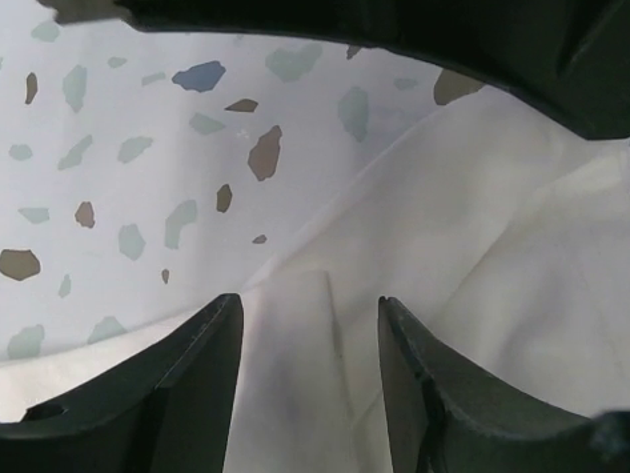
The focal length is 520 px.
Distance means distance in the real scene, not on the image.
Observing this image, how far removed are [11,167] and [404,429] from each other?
0.198 metres

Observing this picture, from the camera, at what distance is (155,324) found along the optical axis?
0.624 feet

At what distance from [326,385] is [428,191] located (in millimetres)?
72

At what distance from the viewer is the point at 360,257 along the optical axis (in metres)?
0.176

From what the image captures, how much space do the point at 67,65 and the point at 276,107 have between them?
0.318 feet

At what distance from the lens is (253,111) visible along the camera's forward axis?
0.195 meters

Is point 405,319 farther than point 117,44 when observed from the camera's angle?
No

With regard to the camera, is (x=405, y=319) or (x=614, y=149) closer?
(x=405, y=319)

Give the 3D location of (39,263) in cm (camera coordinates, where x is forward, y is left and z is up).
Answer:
(20.7, 10.8, -1.0)

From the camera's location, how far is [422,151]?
0.576 ft

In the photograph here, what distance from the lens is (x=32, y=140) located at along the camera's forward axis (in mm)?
218

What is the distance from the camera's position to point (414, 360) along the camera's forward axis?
95mm

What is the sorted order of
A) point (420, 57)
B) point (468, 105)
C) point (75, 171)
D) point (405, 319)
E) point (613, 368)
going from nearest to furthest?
point (420, 57), point (405, 319), point (613, 368), point (468, 105), point (75, 171)

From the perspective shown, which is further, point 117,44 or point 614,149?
point 117,44

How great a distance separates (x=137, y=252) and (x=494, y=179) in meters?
0.131

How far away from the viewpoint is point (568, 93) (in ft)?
0.363

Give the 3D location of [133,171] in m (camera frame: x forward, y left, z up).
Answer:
(0.203, 0.070, 0.025)

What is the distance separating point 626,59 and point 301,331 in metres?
0.121

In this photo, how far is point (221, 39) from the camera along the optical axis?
8.01 inches

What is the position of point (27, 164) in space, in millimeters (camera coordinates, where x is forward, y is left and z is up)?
(216, 118, 30)

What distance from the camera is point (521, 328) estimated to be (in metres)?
0.159

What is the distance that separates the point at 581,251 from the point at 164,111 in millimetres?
159

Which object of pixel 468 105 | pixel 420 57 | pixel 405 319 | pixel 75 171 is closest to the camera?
pixel 420 57
